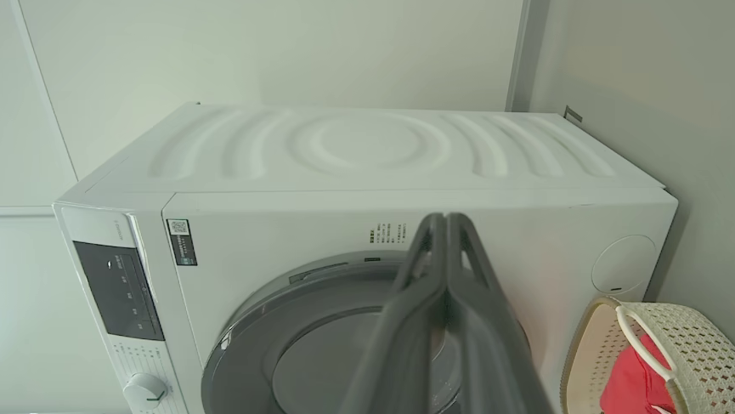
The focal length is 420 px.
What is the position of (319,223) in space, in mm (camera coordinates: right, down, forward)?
(-58, 20, 523)

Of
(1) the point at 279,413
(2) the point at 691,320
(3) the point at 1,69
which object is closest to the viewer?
(2) the point at 691,320

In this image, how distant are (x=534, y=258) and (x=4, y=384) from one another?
1.610 metres

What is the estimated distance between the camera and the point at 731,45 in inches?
18.48

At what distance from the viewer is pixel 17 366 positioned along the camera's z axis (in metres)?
1.322

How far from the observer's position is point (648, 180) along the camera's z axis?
569 millimetres

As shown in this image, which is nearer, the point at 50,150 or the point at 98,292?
the point at 98,292

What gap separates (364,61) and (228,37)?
0.311 meters

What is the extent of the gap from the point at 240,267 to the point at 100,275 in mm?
163

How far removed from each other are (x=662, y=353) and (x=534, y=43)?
2.744 ft

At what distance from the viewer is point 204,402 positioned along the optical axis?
57.9 cm

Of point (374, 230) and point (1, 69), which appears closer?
point (374, 230)

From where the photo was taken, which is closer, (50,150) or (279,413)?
(279,413)

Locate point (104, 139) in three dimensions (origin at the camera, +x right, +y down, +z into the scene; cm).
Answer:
(-64.5, -16.5, 113.0)

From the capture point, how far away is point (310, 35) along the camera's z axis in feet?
3.329

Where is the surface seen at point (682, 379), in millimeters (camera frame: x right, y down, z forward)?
(349, 193, 407)

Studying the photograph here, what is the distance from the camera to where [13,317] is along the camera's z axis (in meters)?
1.249

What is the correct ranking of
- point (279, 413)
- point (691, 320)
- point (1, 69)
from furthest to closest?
1. point (1, 69)
2. point (279, 413)
3. point (691, 320)

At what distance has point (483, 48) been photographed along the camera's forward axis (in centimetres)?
101.1

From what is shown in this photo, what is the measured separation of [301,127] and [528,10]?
65.5 cm

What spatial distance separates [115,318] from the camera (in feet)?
1.898

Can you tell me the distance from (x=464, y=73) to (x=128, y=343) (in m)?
0.884

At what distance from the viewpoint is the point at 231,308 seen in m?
0.563
